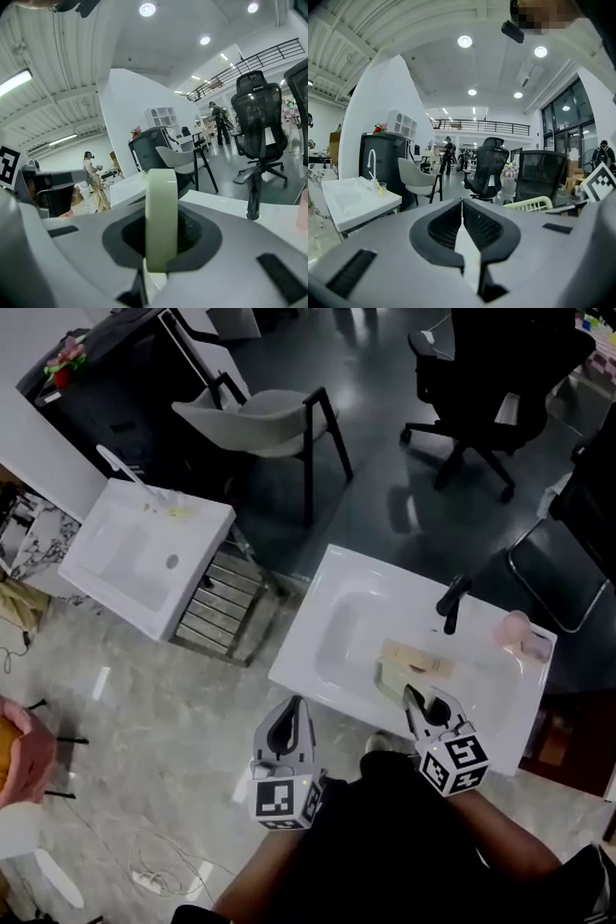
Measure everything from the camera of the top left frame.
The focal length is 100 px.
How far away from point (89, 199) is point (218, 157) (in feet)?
16.36

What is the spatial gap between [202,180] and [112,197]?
1.34 meters

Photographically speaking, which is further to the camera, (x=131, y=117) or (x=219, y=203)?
(x=131, y=117)

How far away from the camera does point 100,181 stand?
2.20m

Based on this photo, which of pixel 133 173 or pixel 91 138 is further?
pixel 91 138

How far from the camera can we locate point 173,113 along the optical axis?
3.13 m

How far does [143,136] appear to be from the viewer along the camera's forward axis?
1.34 metres

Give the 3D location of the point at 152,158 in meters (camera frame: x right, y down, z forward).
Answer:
(-0.019, 0.072, 1.348)

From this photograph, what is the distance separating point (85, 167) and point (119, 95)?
2.12 meters

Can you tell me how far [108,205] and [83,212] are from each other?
1.19 m

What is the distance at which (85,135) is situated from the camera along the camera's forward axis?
4.03 meters

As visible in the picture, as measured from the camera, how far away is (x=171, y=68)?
560.0cm

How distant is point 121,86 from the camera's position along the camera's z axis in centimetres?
253.0

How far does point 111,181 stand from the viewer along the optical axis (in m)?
1.78

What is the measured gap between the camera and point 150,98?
9.777ft

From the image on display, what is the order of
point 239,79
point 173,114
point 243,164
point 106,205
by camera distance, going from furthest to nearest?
point 173,114 > point 106,205 > point 243,164 > point 239,79

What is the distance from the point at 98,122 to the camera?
3.51 meters

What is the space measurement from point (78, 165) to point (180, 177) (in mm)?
4448

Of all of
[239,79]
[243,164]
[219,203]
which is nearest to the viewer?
[219,203]

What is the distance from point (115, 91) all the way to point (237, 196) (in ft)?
11.30

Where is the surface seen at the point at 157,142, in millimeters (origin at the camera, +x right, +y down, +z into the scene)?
(53, -163, 1363)

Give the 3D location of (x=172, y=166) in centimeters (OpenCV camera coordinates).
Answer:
(20.5, 14.4, 105.7)

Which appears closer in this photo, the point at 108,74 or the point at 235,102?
the point at 235,102
